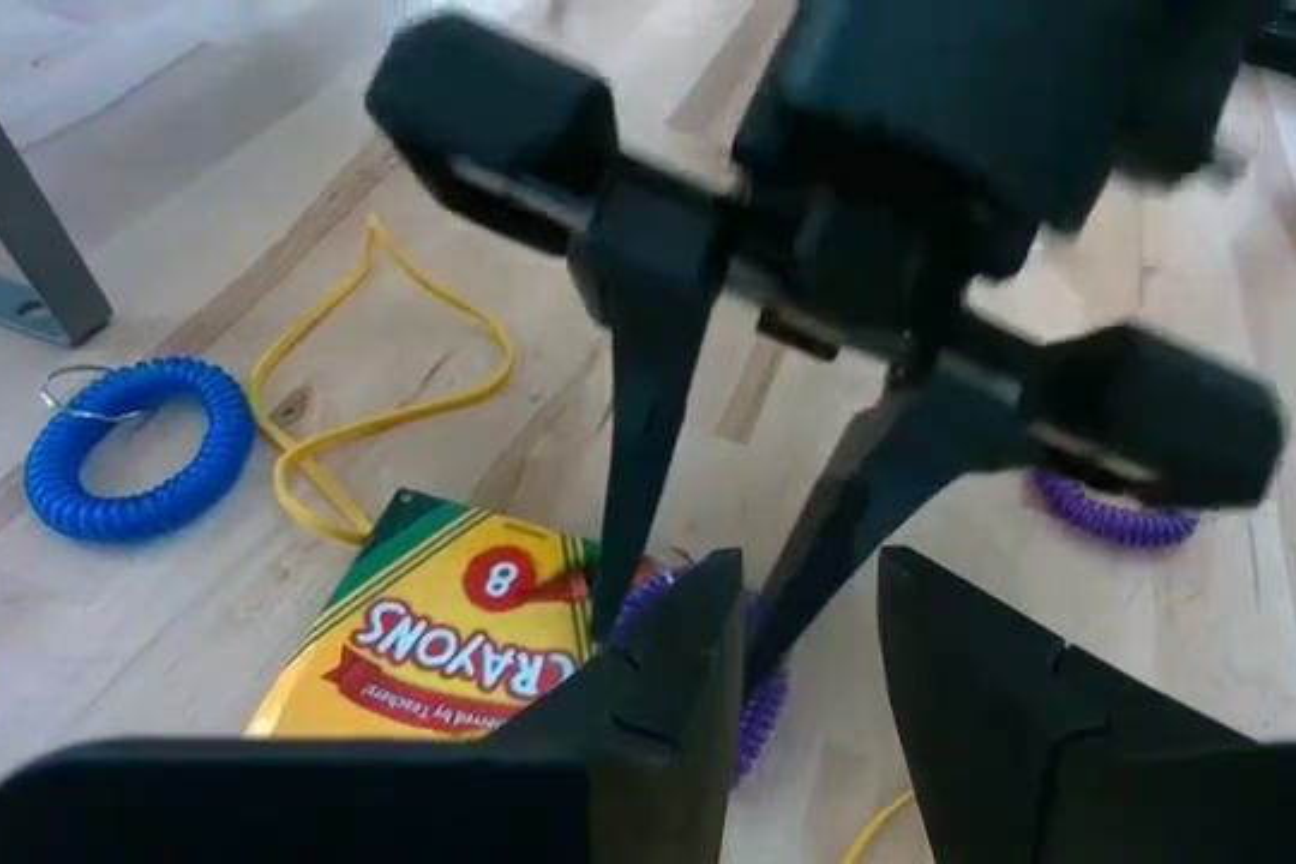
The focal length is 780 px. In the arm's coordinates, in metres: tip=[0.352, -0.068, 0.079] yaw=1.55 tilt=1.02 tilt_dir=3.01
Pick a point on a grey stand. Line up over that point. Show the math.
Grey stand: pixel (54, 308)
Spot straight below the gripper: (717, 764)
Offset right in the image ≈ -0.189 m
Offset up in the image ≈ 0.106 m
Image right, in the arm's axes = (cos(yaw), sin(yaw)) = (cos(1.55), sin(1.55)) = (0.021, 1.000)
Image up, in the arm's axes = (-sin(yaw), cos(yaw)) = (-1.000, 0.021)
Move = offset right * image right + offset up * image up = -0.189 * (0.021, 1.000) + 0.106 * (-1.000, 0.021) = (-0.110, -0.187) m
Goal = tip + move = (0.352, -0.068) + (-0.110, -0.187) = (0.242, -0.255) m
Length of the move = sqrt((-0.110)^2 + (-0.187)^2) = 0.217 m
Lined up to begin with (within 0.02 m)? 0.217 >= 0.02, so no
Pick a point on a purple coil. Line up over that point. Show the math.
Purple coil: pixel (1148, 529)
Spot straight below the gripper: (717, 764)
Offset right in the image ≈ 0.130 m
Offset up in the image ≈ 0.073 m
Image right, in the arm's axes = (cos(yaw), sin(yaw)) = (cos(1.55), sin(1.55)) = (0.021, 1.000)
Image up, in the arm's axes = (-sin(yaw), cos(yaw)) = (-1.000, 0.021)
Move = offset right * image right + offset up * image up = 0.130 * (0.021, 1.000) + 0.073 * (-1.000, 0.021) = (-0.070, 0.132) m
Goal = tip + move = (0.352, -0.068) + (-0.070, 0.132) = (0.282, 0.064) m
Length of the move = sqrt((-0.070)^2 + 0.132^2) = 0.149 m
Lined up to begin with (within 0.02 m)? 0.149 >= 0.02, so no
